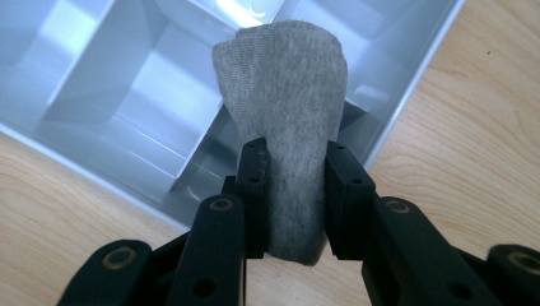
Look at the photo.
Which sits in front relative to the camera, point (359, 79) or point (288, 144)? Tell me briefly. That's point (288, 144).
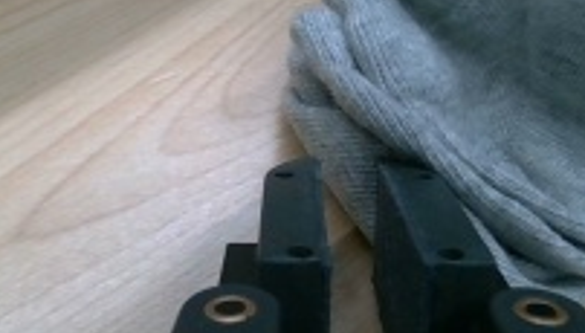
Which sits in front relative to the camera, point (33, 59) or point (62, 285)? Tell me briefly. That's point (62, 285).
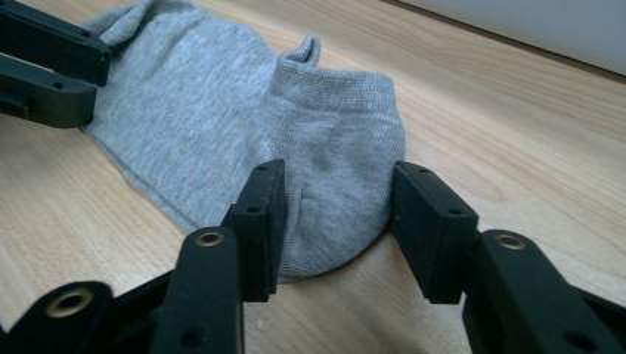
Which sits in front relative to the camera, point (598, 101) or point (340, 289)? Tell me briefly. That's point (340, 289).
